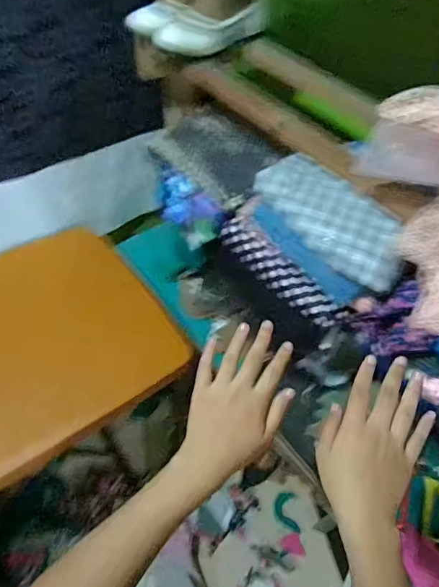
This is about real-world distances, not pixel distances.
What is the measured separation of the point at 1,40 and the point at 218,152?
432mm

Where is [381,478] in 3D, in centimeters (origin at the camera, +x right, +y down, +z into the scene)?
(14.4, 16.4, 35.9)

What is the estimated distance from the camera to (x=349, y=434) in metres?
0.380

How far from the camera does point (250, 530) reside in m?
1.201

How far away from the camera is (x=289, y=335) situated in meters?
0.887

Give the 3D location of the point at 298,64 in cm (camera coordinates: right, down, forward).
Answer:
(15.3, -44.1, 80.4)

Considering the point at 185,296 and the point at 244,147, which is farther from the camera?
the point at 185,296

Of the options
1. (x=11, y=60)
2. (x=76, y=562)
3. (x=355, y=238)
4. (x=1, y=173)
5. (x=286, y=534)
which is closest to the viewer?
(x=76, y=562)

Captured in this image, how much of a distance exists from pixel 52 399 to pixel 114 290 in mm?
242

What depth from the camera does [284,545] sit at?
1.168 meters

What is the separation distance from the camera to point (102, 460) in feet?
4.221

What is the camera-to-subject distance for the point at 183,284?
3.299 ft

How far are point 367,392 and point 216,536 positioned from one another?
101.4 centimetres

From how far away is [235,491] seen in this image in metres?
1.254

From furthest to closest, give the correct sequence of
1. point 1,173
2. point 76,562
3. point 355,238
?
point 1,173 > point 355,238 > point 76,562

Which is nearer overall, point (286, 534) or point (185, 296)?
point (185, 296)

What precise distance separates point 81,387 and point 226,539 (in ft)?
2.391

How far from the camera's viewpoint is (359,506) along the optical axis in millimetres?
356

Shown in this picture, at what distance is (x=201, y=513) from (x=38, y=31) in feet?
4.080

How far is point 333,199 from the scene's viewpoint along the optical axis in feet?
1.841

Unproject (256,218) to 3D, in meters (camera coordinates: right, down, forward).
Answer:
(0.055, -0.111, 0.612)

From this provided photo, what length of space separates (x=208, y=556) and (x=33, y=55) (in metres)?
1.299

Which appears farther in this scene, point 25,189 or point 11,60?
point 25,189
